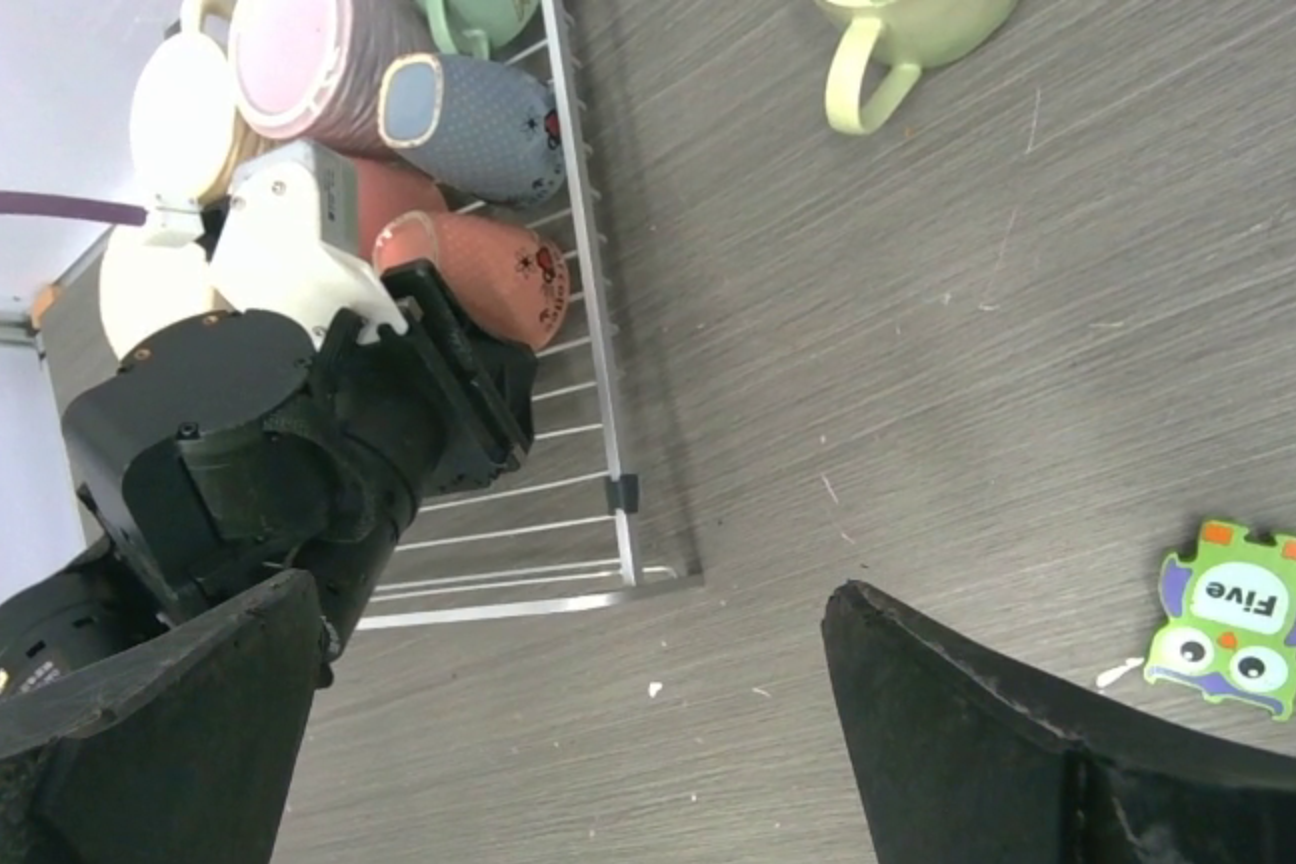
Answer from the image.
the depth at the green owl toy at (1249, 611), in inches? 12.8 inches.
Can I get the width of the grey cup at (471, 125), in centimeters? 5.9 centimeters.
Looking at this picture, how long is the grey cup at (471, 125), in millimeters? 90 millimeters.
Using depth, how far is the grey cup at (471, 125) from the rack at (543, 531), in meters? 0.237 meters.
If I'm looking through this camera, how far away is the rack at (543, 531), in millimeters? 534 millimeters.
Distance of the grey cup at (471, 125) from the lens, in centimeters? 40.4 centimeters.
